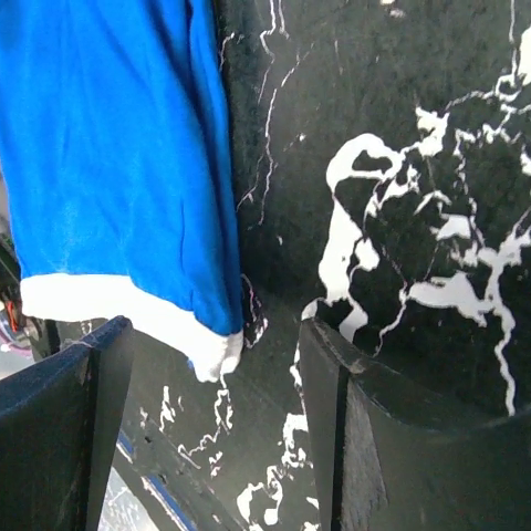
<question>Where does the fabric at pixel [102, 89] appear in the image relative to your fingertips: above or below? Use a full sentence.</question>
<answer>In the image, the fabric at pixel [102, 89] is above the fingertips.</answer>
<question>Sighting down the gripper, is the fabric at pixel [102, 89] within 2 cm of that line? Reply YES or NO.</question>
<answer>NO</answer>
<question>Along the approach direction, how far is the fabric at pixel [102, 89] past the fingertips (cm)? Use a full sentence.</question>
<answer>The along-axis distance from the fingertips to the fabric at pixel [102, 89] works out to 8.1 cm.</answer>
